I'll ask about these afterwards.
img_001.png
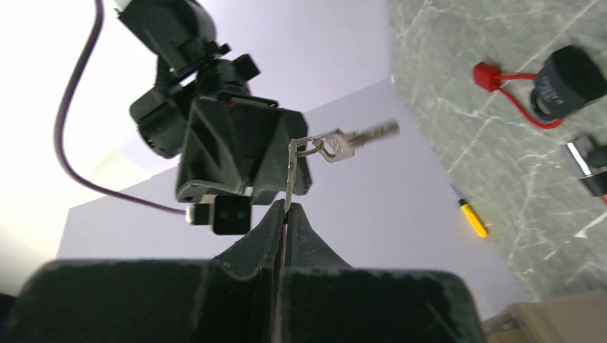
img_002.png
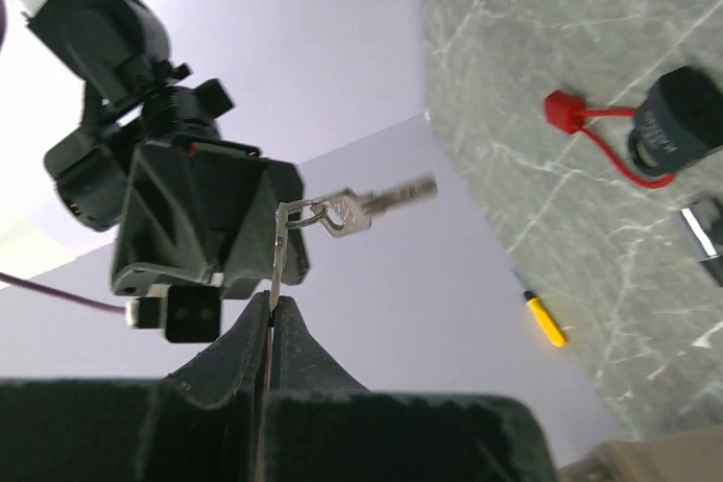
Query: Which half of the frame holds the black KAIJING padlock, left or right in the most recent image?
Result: Right
